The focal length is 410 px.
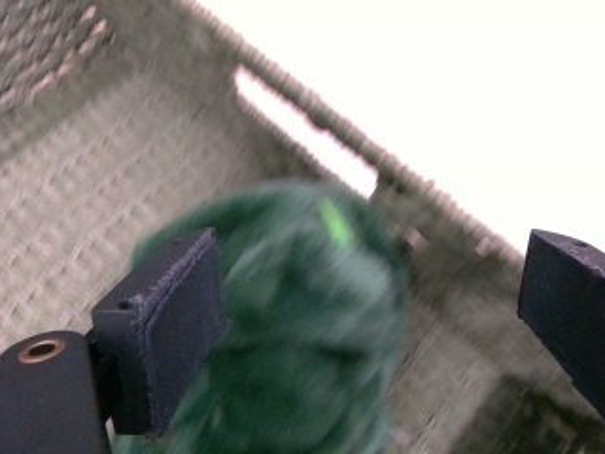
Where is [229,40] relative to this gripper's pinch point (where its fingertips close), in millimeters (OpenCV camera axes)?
(-47, -80, 50)

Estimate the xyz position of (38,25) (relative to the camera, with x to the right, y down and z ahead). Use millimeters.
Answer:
(-156, -120, 256)

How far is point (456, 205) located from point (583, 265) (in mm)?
56

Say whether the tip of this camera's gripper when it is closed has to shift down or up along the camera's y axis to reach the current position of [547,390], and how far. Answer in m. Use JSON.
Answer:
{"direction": "down", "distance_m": 0.072}

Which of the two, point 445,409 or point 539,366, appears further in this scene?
point 445,409

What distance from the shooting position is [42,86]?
0.925 feet

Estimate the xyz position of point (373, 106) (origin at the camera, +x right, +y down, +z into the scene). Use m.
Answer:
(0.048, -0.081, 0.274)

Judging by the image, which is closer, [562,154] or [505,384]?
[505,384]

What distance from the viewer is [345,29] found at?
0.980 ft

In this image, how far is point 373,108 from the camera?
274 mm

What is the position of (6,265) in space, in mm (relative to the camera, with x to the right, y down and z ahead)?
(-166, 22, 244)

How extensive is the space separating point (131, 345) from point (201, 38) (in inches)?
6.07

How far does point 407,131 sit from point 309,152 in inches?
4.01

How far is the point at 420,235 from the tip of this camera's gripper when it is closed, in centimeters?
5.2

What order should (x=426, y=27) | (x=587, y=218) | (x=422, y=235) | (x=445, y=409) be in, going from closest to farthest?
1. (x=422, y=235)
2. (x=445, y=409)
3. (x=587, y=218)
4. (x=426, y=27)

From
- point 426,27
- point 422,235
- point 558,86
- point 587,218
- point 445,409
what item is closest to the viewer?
point 422,235

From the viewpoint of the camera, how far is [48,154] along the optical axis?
0.269 metres

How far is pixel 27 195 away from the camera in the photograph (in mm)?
259

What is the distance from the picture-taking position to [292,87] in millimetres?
145

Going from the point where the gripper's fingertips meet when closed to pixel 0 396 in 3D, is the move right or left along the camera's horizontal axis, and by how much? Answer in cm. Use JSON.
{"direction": "left", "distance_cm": 5.8}

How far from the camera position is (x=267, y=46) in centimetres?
29.6

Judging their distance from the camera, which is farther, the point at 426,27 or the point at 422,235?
the point at 426,27

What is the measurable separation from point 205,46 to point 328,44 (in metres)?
0.136

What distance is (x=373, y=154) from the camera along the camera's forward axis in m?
0.136

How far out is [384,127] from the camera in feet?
0.881

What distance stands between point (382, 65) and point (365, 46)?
0.021m

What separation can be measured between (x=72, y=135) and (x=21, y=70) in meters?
0.049
